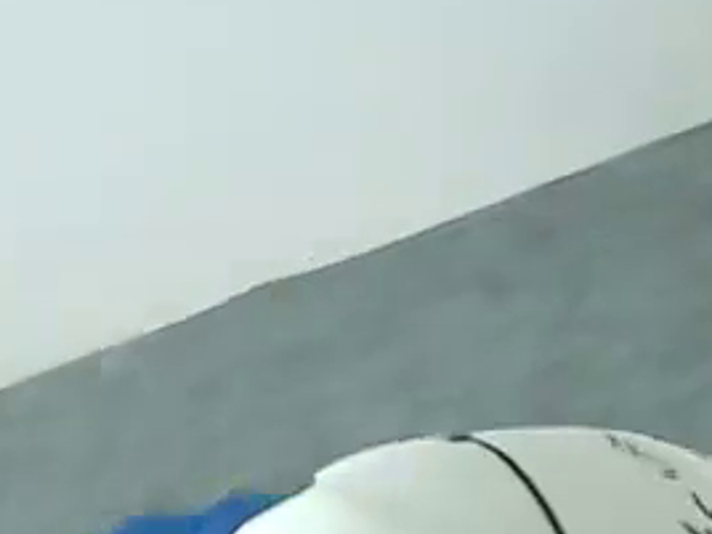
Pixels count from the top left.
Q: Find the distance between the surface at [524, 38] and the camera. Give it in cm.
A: It's 47.3 cm away.
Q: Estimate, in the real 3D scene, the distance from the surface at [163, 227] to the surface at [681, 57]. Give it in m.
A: roughly 0.221 m
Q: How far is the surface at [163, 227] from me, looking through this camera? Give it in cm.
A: I'd say 51.2 cm.
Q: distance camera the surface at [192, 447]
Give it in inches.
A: About 19.4 in.
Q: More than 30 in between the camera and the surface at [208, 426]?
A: Nope
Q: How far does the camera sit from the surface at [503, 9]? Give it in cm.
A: Approximately 46.4 cm.
